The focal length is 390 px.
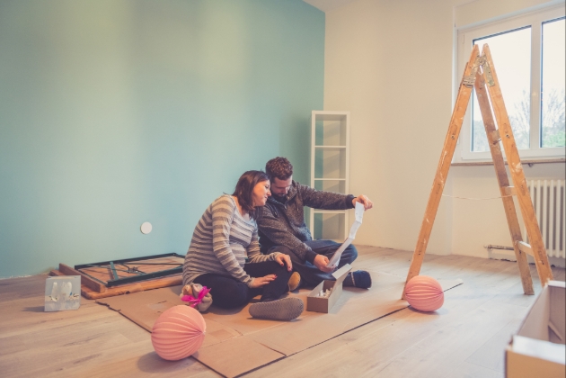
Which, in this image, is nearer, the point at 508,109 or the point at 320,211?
the point at 508,109

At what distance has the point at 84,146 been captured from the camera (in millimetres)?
2621

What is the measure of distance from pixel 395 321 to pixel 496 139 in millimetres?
1117

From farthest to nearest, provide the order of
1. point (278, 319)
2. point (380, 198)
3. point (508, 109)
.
point (380, 198) → point (508, 109) → point (278, 319)

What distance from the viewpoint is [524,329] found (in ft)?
1.70

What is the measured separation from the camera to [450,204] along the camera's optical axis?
132 inches

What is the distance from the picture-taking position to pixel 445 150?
6.17 feet

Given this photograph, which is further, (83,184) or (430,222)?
(83,184)

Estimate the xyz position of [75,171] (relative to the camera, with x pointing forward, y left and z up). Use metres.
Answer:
(2.58, 1.38, 0.12)

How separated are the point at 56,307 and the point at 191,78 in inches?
79.8

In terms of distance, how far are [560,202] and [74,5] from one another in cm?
351

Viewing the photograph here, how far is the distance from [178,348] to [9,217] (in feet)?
5.80

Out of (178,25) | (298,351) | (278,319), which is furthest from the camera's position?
(178,25)

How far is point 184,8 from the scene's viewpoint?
3117 millimetres

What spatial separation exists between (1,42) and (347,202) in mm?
2260

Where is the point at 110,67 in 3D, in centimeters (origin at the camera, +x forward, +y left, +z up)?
(273, 121, 85)

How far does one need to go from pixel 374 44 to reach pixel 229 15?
1427mm

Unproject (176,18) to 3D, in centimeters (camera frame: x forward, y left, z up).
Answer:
(307, 84, 135)

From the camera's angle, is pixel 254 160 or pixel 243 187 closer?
pixel 243 187

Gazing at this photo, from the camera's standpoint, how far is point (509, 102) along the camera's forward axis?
79.4 inches

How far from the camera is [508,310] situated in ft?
5.94

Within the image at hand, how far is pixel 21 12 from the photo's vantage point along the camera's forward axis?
237 cm

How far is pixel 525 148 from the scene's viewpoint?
2.49m
